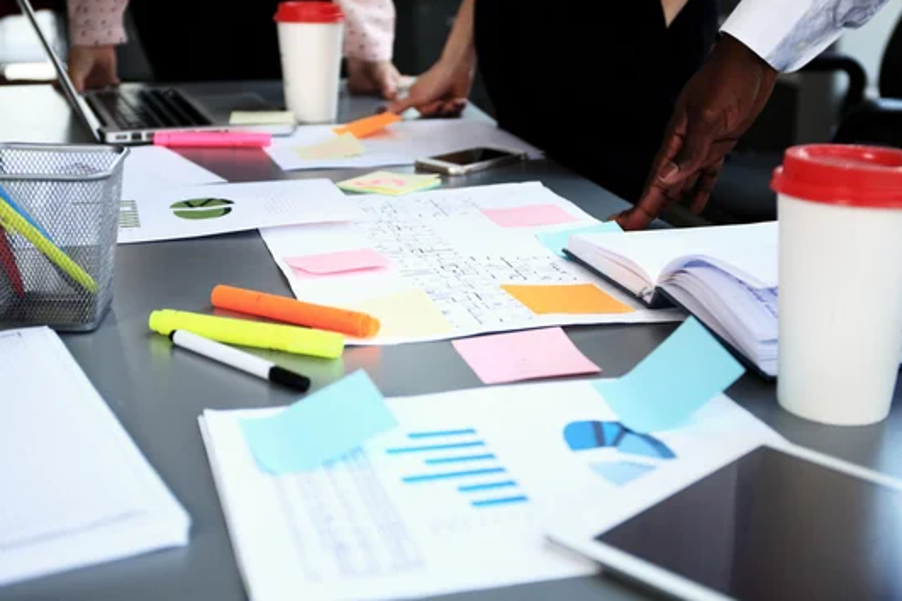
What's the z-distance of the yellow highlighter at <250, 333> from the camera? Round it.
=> 104 centimeters
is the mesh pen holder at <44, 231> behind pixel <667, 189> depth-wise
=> nope
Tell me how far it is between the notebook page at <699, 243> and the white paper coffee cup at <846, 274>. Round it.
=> 21 centimeters
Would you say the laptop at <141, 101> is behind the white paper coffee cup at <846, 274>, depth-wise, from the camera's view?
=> yep
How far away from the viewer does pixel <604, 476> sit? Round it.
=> 89 centimeters
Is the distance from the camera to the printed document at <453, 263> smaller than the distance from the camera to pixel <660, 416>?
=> nope
